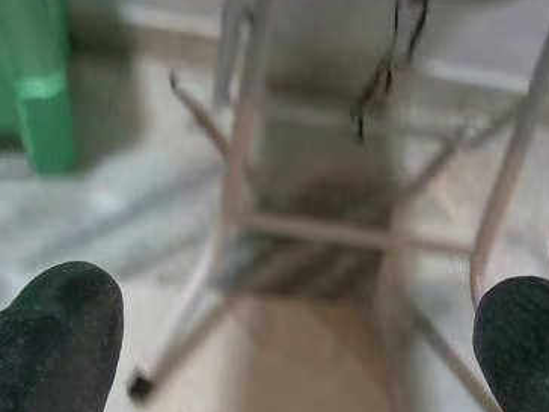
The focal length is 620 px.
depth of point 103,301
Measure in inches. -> 3.5
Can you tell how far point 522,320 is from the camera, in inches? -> 3.5
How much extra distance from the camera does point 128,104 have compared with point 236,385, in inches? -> 9.7
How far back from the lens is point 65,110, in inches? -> 34.9
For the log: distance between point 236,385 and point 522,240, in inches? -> 22.1
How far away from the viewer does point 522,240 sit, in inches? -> 40.9
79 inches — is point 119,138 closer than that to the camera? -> Yes.
